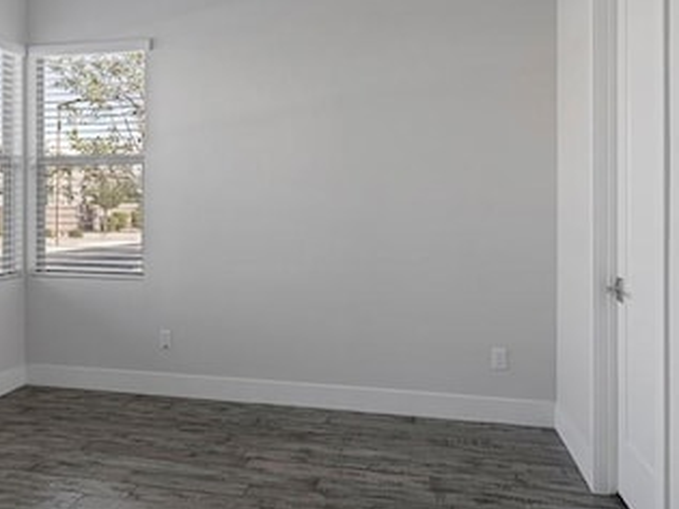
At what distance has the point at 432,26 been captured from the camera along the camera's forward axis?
3.55m

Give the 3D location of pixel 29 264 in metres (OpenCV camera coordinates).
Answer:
(-2.16, 0.06, 4.22)

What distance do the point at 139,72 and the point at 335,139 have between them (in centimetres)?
143

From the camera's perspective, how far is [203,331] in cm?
399

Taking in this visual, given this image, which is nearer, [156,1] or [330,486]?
[330,486]

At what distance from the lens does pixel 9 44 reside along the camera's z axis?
396 centimetres

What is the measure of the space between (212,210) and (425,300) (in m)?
1.47

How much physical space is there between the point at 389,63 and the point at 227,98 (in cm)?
105

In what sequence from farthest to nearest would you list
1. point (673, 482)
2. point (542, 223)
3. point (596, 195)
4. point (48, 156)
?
point (48, 156) → point (542, 223) → point (596, 195) → point (673, 482)

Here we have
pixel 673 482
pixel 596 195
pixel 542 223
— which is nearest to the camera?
pixel 673 482

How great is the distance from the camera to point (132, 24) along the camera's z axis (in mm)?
3926

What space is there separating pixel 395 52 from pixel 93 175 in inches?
86.5

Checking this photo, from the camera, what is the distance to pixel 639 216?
8.19ft

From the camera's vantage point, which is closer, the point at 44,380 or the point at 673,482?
the point at 673,482

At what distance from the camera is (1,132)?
4005mm

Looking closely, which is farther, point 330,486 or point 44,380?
point 44,380

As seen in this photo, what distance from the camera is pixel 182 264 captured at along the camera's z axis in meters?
3.98

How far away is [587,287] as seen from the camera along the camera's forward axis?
287 centimetres

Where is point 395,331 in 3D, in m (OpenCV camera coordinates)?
(0.34, 0.45, 3.73)

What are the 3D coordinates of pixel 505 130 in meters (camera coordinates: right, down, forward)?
(0.96, -0.72, 3.52)

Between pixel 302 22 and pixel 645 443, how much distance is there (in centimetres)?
287

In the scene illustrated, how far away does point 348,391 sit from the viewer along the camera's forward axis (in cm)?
381

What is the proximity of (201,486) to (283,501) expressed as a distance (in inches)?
15.8
